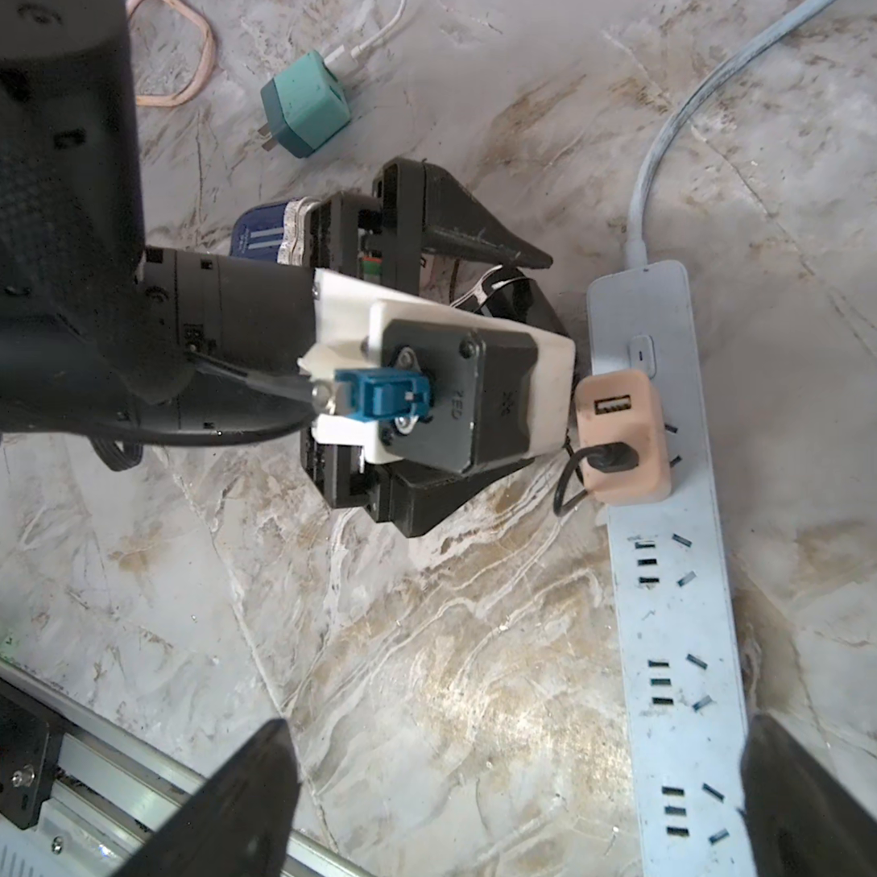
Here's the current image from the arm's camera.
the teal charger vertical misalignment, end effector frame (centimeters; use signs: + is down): -11
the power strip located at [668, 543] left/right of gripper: right
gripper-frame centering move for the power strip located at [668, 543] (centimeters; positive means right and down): (6, 4)
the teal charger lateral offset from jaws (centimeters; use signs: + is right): -13
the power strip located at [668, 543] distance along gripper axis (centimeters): 11
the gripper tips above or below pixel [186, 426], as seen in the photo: below
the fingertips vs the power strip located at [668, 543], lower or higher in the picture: lower
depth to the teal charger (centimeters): 33
